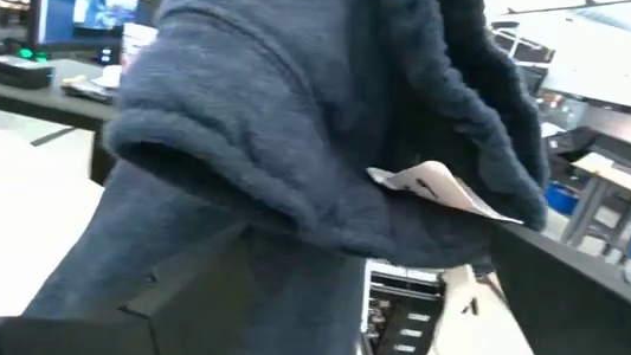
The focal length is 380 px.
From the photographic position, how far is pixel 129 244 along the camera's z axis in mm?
104

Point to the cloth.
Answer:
(307, 127)

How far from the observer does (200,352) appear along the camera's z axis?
78 millimetres

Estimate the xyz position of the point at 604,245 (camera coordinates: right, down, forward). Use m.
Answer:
(3.149, 0.743, 4.018)

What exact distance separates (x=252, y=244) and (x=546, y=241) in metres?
0.07

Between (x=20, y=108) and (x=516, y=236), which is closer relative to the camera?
(x=516, y=236)

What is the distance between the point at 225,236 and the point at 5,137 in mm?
598

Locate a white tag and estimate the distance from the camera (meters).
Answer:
(430, 182), 0.105 meters

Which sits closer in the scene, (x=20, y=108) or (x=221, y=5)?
(x=221, y=5)

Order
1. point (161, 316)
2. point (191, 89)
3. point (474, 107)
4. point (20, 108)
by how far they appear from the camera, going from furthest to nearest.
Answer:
point (20, 108) > point (474, 107) > point (191, 89) > point (161, 316)

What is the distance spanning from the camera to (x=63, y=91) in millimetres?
1062

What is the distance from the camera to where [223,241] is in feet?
0.30

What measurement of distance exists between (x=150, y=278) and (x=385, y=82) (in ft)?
0.27

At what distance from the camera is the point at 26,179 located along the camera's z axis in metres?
0.52

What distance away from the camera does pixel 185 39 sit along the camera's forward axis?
0.09 meters

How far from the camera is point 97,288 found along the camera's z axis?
0.335 feet

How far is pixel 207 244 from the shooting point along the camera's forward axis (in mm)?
91

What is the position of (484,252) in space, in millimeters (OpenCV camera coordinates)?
(49, 22, 109)

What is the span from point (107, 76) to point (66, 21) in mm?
284
